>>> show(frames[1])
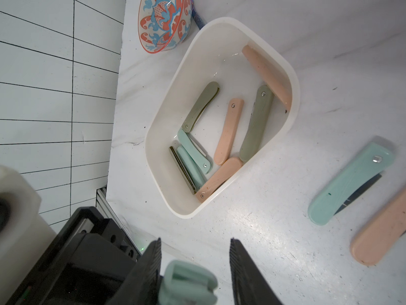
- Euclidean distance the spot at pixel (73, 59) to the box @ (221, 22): 47.0 centimetres
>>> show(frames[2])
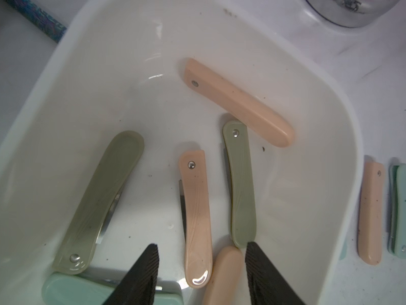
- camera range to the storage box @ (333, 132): 11.3 centimetres
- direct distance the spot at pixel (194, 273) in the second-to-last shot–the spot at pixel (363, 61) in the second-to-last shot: 23.5 centimetres
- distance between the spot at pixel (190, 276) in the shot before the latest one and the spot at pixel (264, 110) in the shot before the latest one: 20.5 centimetres
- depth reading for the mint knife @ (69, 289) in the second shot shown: 10.7 centimetres
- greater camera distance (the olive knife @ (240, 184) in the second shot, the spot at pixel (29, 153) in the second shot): the olive knife @ (240, 184) in the second shot
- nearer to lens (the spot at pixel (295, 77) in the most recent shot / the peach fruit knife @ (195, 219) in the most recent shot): the spot at pixel (295, 77) in the most recent shot
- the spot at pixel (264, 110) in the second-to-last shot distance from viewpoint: 22.7 centimetres
